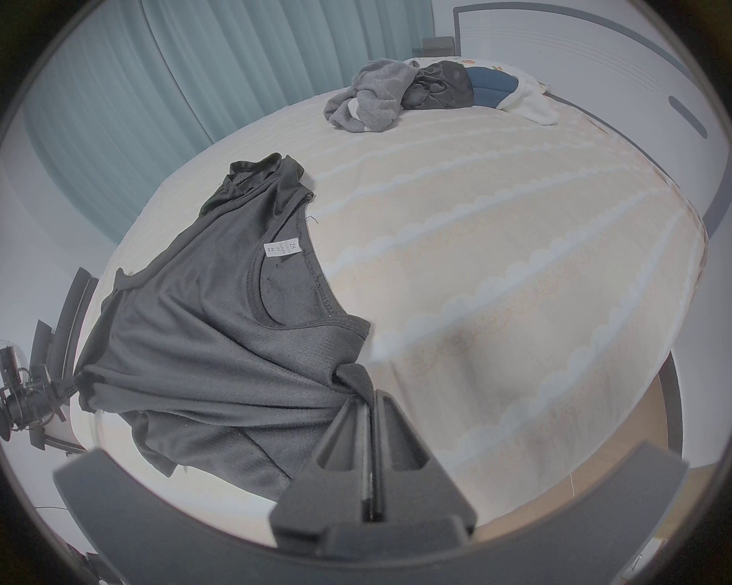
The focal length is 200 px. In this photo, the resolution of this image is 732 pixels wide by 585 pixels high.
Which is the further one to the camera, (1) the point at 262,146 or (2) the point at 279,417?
(1) the point at 262,146

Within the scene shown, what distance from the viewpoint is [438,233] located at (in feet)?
0.510

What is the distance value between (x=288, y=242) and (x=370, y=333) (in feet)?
0.385

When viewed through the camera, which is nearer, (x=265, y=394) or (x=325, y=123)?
(x=265, y=394)

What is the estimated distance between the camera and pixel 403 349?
119mm

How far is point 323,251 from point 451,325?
119 mm

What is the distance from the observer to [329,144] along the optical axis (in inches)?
11.32

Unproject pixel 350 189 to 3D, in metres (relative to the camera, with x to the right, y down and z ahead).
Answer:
(-0.016, -0.115, 0.206)

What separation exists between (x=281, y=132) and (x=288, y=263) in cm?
50.6

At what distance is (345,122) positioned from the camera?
0.292m

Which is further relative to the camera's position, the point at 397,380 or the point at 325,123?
the point at 325,123

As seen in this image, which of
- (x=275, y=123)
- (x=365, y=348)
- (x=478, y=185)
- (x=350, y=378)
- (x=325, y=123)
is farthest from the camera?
(x=275, y=123)

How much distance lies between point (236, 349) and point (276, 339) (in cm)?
3.8

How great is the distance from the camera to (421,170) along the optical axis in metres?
0.202

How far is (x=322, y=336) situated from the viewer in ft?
0.371

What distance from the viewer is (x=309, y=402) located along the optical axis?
0.344 ft

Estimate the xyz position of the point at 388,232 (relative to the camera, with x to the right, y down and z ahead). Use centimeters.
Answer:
(2.0, -5.2, 16.6)

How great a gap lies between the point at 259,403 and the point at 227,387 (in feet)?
0.101

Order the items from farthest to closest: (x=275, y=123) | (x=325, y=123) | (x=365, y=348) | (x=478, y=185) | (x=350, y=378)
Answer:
(x=275, y=123) > (x=325, y=123) > (x=478, y=185) > (x=365, y=348) > (x=350, y=378)

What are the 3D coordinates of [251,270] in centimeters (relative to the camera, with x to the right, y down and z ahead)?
(-10.7, -2.1, 17.0)

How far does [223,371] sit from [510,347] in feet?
0.660

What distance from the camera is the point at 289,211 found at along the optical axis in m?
0.198

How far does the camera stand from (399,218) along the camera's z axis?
17.1 centimetres
